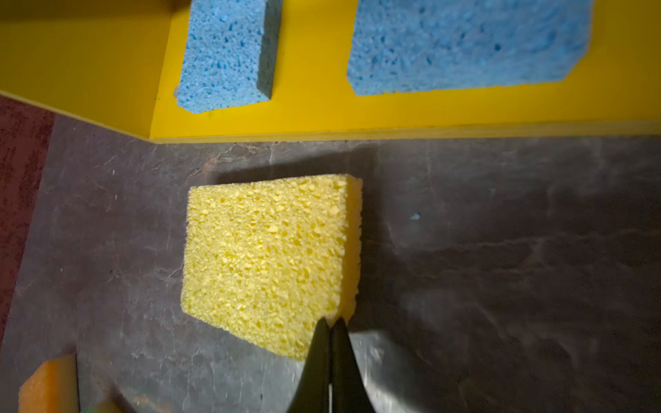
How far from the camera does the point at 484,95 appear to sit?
0.292 ft

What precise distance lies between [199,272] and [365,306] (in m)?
0.099

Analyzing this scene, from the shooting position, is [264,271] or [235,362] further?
[235,362]

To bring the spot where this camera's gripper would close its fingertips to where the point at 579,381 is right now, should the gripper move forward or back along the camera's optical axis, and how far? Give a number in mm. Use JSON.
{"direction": "back", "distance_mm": 17}

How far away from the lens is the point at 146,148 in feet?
0.736

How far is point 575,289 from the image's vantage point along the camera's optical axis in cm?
8.0

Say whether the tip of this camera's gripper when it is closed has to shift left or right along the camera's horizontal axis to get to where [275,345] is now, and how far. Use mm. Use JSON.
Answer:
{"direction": "left", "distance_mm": 21}

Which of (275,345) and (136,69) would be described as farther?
(136,69)

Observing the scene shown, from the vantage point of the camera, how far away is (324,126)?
0.121 meters

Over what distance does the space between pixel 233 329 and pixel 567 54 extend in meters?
0.164

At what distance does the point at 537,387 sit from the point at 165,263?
230mm

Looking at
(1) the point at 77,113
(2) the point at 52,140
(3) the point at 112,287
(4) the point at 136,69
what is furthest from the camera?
(2) the point at 52,140

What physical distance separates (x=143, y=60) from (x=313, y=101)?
0.171 m

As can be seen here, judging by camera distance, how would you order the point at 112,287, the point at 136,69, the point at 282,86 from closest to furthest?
the point at 282,86 → the point at 136,69 → the point at 112,287

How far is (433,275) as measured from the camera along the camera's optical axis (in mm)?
100

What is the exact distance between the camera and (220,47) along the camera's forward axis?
0.147 m

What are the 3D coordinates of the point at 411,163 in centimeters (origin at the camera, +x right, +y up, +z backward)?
(4.1, 1.6, -11.0)

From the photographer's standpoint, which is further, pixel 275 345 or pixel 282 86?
pixel 282 86

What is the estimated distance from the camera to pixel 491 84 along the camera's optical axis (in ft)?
0.281

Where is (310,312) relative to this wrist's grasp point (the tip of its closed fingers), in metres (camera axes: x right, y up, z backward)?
(-0.005, 0.008, -0.001)

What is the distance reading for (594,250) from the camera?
7.9 cm

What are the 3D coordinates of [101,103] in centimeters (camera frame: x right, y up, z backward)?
(-16.9, 6.8, -17.4)

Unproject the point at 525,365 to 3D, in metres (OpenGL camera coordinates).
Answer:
(0.072, -0.056, -0.083)

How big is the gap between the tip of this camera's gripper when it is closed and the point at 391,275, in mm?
39

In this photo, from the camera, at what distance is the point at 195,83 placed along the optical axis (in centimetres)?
15.4

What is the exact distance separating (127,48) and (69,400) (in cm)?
30.4

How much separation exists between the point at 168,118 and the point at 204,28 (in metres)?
0.074
